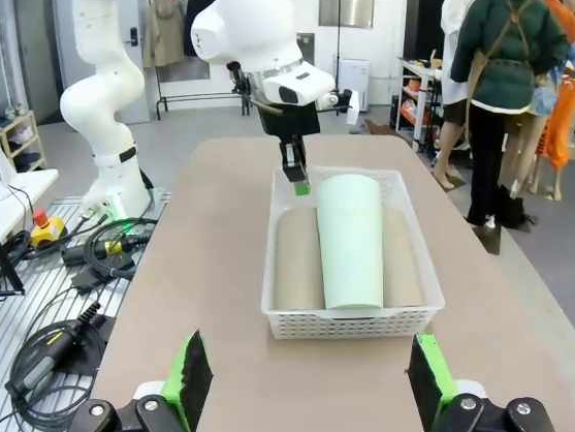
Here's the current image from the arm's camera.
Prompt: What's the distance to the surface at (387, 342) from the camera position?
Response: ~17 inches

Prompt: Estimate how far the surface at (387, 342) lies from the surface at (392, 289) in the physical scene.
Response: ~3 inches

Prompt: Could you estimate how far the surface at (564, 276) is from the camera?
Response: ~65 inches

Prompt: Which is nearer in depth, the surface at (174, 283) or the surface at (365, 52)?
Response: the surface at (174, 283)

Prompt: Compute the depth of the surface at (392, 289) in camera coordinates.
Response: ~17 inches

